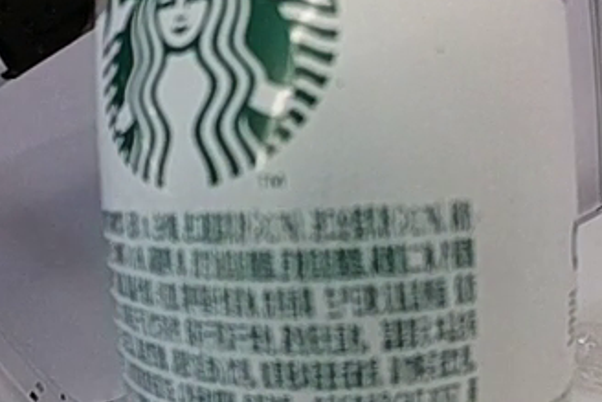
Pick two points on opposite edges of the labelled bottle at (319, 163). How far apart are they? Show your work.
True span ≈ 4.3 cm
Endpoints: (102, 170), (573, 157)
Span in the image = √((573 − 102)² + (170 − 157)²) = 471 px
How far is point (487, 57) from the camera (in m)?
0.05
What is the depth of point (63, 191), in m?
0.60
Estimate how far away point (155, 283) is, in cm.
5.0
